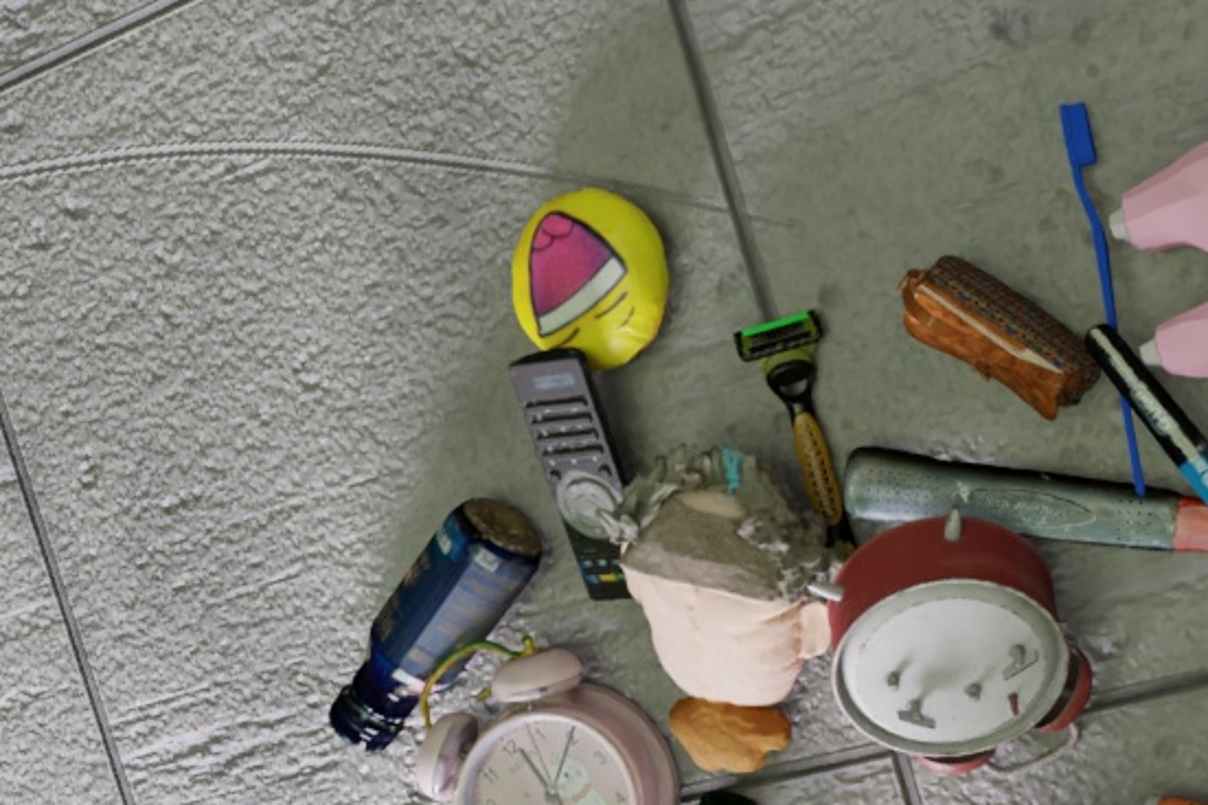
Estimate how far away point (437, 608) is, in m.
1.072
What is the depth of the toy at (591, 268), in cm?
103.2
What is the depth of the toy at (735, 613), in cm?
101.3
